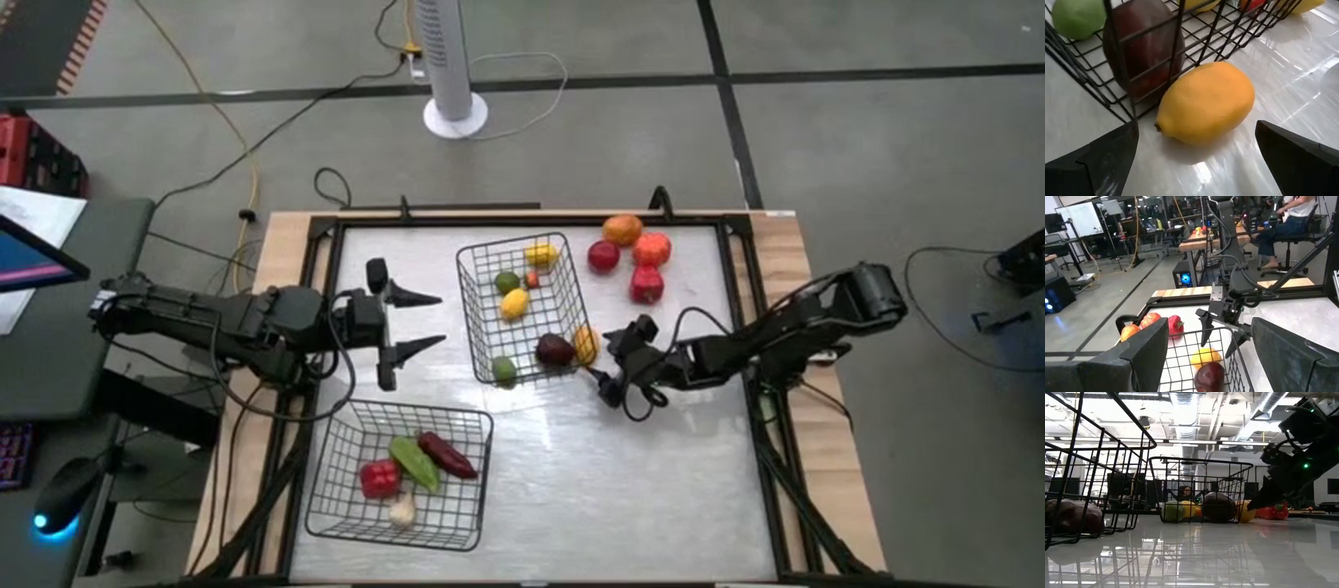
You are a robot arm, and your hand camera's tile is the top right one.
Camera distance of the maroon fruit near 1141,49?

11.5 cm.

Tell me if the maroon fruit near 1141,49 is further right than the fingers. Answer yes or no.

No.

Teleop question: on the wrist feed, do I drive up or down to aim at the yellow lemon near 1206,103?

Up.

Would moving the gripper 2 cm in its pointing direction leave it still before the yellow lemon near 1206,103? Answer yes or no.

No.

